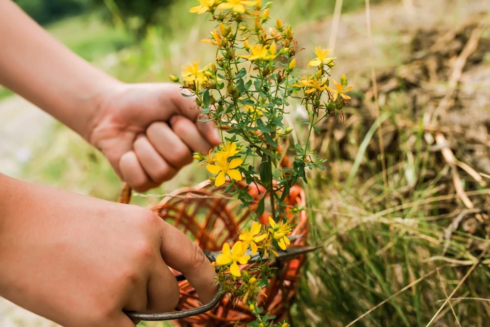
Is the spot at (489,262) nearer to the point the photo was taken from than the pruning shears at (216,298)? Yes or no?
No

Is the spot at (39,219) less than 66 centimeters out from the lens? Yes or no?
Yes

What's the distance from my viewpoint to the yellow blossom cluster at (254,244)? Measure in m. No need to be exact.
Roughly 0.46 meters from the viewpoint.

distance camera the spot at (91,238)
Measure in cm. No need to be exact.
It's about 44 centimeters away.

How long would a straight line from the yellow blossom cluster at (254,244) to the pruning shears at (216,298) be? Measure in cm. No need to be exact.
Estimated: 5 centimeters.

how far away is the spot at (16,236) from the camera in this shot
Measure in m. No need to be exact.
I'd estimate 0.42 meters.

